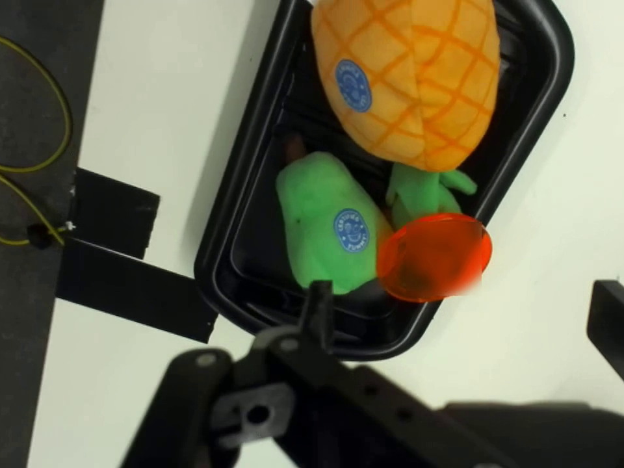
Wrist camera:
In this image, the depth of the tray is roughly 252 mm.
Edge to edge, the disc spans 70 mm.
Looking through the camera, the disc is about 267 mm away.
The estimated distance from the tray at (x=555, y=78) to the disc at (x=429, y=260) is 117 mm.
